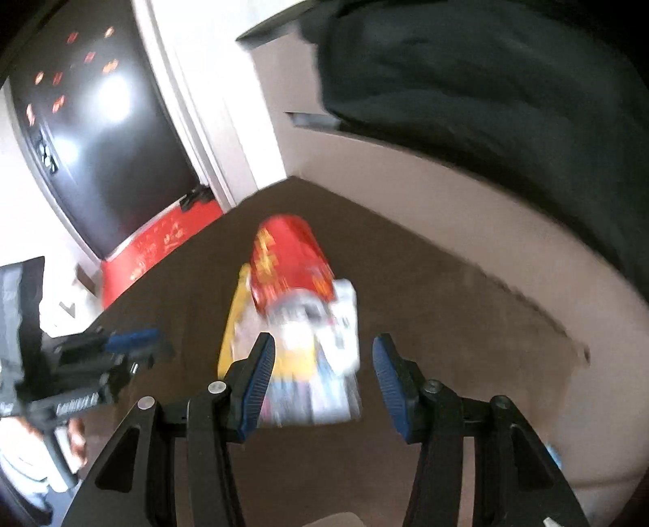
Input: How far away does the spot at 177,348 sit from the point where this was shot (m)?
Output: 0.23 m
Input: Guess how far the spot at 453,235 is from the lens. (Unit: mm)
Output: 234 mm
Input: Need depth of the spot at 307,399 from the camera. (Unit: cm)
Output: 18 cm
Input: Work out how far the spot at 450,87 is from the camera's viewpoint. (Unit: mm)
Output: 122 mm
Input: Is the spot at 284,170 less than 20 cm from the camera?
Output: no
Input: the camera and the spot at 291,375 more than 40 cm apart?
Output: no
